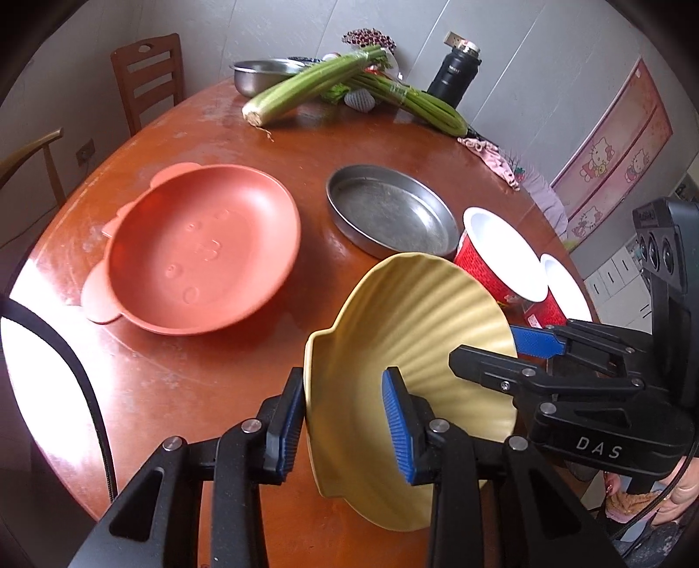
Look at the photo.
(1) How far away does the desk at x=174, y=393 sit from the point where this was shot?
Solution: 12.1 cm
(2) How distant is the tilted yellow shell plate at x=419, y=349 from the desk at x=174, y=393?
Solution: 14.4 cm
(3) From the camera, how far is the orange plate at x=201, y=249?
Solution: 16.9 cm
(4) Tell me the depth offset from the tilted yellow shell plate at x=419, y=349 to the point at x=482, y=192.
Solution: 25.2 cm
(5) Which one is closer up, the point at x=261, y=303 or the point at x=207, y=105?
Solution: the point at x=261, y=303
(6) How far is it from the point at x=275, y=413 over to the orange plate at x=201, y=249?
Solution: 13.9 cm
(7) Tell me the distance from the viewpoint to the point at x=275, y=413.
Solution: 8.5 cm
